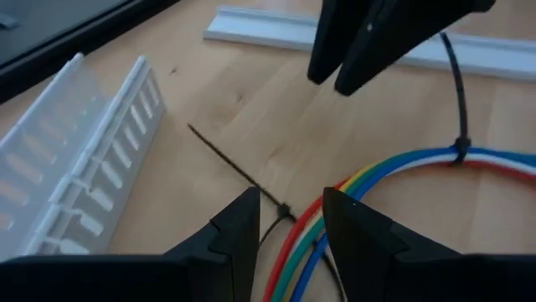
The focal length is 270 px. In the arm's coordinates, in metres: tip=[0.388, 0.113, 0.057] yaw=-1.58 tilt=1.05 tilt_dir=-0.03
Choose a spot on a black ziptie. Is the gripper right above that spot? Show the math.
Black ziptie: at (280, 209)
Going straight down, the gripper lands at: (285, 247)
Offset right in the image ≈ -0.002 m
Offset up in the image ≈ 0.023 m
Image right, in the arm's axes = (cos(yaw), sin(yaw)) = (cos(-1.58), sin(-1.58)) = (-0.009, -1.000)
Image up, in the arm's axes = (-sin(yaw), cos(yaw)) = (1.000, -0.009)
Move = offset right * image right + offset up * image up = -0.002 * (-0.009, -1.000) + 0.023 * (1.000, -0.009) = (0.023, 0.002) m
Target = tip + move = (0.388, 0.113) + (0.023, 0.002) = (0.411, 0.115) m
Distance to move = sqrt(0.023^2 + 0.002^2) = 0.023 m
Lined up (within 0.02 m)? 0.023 >= 0.02, so no
